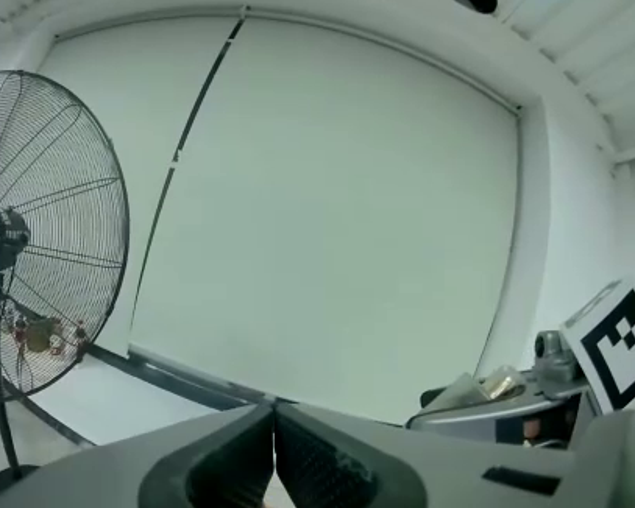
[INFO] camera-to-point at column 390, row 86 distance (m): 1.103
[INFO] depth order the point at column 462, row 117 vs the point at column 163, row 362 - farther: point at column 462, row 117
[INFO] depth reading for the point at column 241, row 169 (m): 0.958
